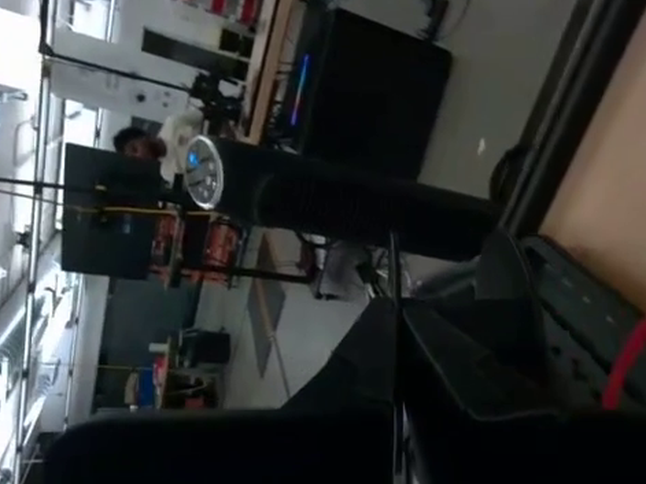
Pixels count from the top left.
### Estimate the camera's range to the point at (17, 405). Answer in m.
4.543 m

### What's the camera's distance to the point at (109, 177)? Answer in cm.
222.9 cm

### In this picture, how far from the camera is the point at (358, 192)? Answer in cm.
77.0 cm

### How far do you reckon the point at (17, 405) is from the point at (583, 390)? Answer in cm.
551.2 cm

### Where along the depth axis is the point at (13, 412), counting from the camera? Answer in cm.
453.8 cm

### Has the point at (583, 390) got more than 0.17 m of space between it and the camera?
yes

